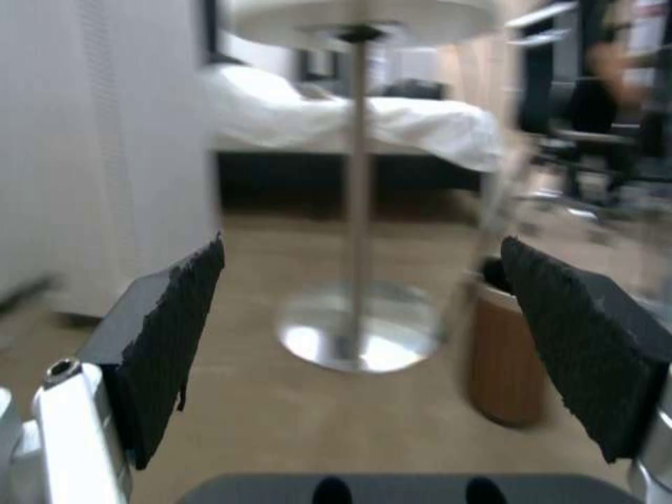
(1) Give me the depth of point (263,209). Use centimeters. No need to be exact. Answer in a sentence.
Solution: The distance from the camera to point (263,209) is 239cm.
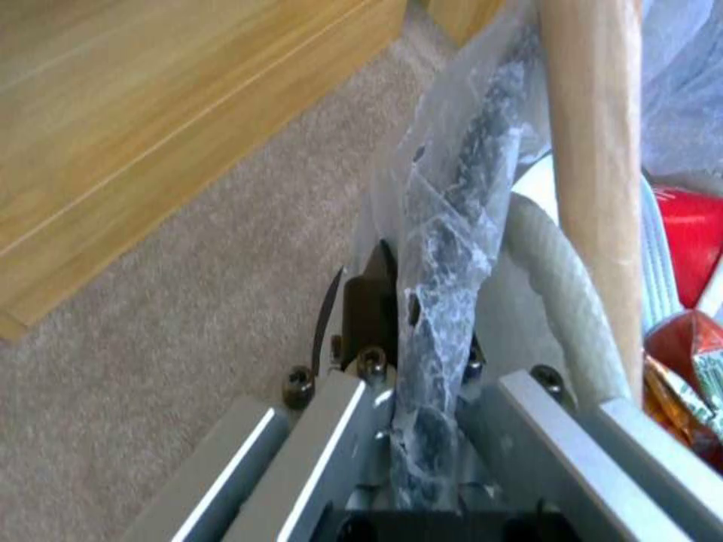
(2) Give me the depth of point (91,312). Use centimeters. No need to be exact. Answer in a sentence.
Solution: The distance from the camera to point (91,312) is 38cm.
